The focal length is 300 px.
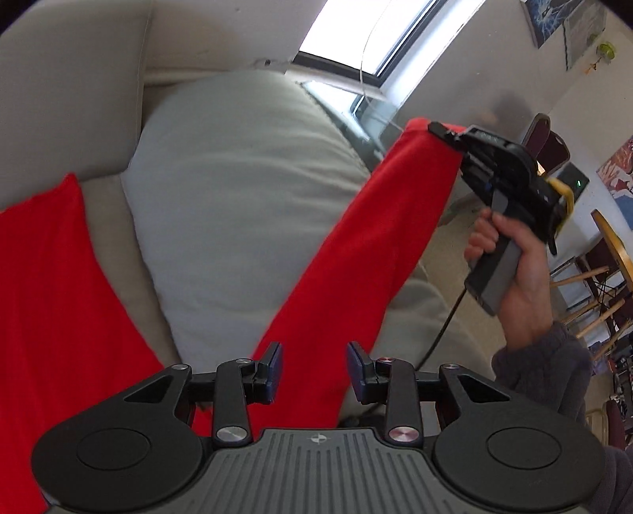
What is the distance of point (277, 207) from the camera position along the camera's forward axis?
293 millimetres

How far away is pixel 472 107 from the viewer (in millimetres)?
1085

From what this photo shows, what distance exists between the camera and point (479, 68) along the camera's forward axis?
83.3 cm

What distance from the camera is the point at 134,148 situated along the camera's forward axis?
32.5cm

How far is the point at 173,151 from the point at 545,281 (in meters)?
0.446

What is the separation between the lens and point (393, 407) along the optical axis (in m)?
0.071

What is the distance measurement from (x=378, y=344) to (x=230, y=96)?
0.384m

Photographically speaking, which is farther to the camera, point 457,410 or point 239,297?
point 239,297

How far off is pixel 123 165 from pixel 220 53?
311 mm

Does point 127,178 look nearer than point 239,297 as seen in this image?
No

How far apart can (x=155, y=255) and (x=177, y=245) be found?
3.4 cm

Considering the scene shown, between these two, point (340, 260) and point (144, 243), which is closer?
point (340, 260)

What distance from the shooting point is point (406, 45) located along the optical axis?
734mm

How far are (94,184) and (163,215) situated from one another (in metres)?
0.126

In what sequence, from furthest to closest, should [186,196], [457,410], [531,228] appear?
[186,196] → [531,228] → [457,410]

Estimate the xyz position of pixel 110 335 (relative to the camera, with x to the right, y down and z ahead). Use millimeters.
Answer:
(-189, 52, 213)

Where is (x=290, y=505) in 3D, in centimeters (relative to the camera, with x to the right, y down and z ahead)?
(-0.5, 4.0, 4.0)

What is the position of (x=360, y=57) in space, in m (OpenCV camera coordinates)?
(0.127, -0.703, 0.736)

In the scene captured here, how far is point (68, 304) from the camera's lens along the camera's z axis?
0.659 ft

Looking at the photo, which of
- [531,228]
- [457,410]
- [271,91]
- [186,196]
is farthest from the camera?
[271,91]

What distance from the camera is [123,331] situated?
0.724 feet

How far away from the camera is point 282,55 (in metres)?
0.509

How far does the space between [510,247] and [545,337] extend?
0.318 feet
